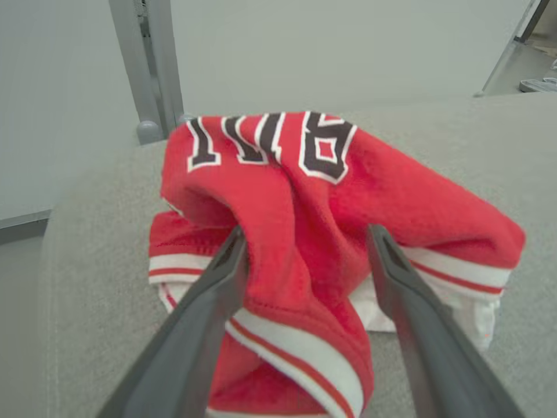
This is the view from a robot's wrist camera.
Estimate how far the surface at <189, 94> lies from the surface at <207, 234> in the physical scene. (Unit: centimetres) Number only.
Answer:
47
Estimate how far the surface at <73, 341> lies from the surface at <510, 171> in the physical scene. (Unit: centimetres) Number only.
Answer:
44
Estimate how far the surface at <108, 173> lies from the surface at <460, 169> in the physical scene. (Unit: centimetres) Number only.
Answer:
37
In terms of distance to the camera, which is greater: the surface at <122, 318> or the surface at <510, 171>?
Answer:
surface at <510, 171>
